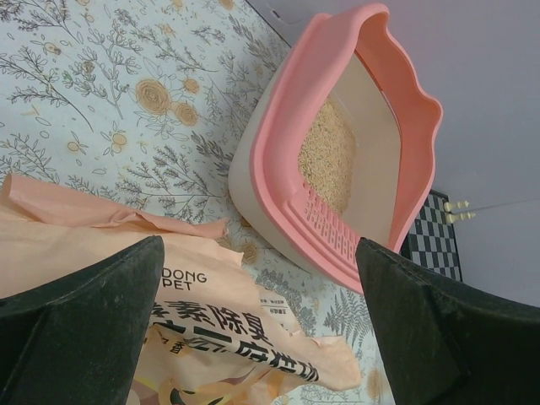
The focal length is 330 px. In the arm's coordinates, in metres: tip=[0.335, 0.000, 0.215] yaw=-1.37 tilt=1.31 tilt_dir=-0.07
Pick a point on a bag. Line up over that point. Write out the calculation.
Bag: at (216, 348)
Spot straight below the gripper: (173, 263)
Error right in the image ≈ 0.010 m
Error up in the image ≈ -0.046 m
Image right, in the arm's axes = (cos(yaw), sin(yaw)) = (cos(-1.37), sin(-1.37)) = (0.199, -0.980)
Image up, in the arm's axes = (-sin(yaw), cos(yaw)) = (0.980, 0.199)
Move = error right × image right + error up × image up = 0.010 × (0.199, -0.980) + (-0.046) × (0.980, 0.199) = (-0.043, -0.019) m
New position = tip + move = (0.335, 0.000) + (-0.043, -0.019) = (0.292, -0.019) m
Length of the move = √((-0.043)² + (-0.019)²) = 0.047 m
Lined up before the move (within 0.02 m)? 0.047 ≥ 0.02, so no
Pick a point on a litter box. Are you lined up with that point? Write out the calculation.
Litter box: at (346, 58)
Spot straight below the gripper: (173, 263)
Error right in the image ≈ 0.166 m
Error up in the image ≈ 0.237 m
Image right, in the arm's axes = (cos(yaw), sin(yaw)) = (cos(-1.37), sin(-1.37)) = (0.199, -0.980)
Image up, in the arm's axes = (-sin(yaw), cos(yaw)) = (0.980, 0.199)
Move = error right × image right + error up × image up = 0.166 × (0.199, -0.980) + 0.237 × (0.980, 0.199) = (0.265, -0.116) m
New position = tip + move = (0.335, 0.000) + (0.265, -0.116) = (0.600, -0.116) m
Length of the move = √(0.265² + (-0.116)²) = 0.289 m
Lined up (within 0.02 m)? 0.289 ≥ 0.02, so no
